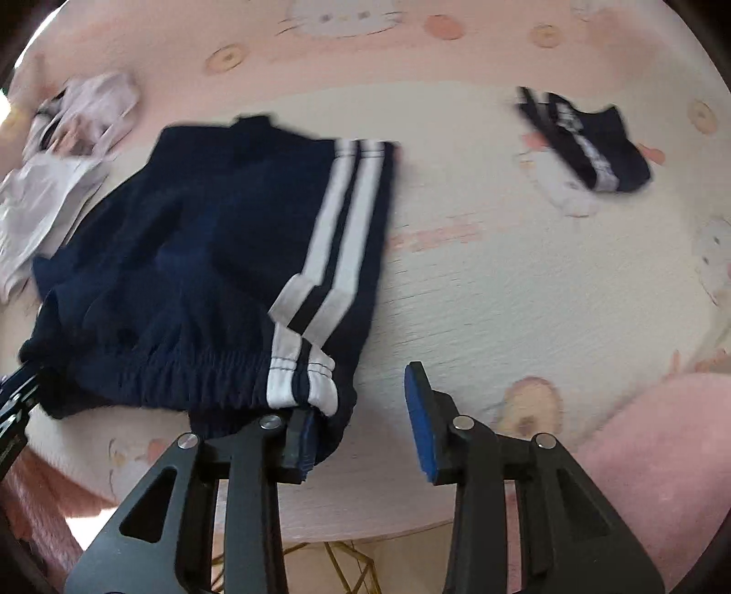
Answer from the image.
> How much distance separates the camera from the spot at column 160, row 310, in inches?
5.2 inches
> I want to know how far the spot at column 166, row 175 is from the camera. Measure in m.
0.166 meters
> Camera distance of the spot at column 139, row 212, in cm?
15.8 centimeters
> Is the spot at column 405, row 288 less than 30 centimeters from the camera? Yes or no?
Yes
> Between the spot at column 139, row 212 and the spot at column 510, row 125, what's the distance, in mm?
332 millimeters
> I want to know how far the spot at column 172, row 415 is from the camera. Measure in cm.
12.4 centimeters
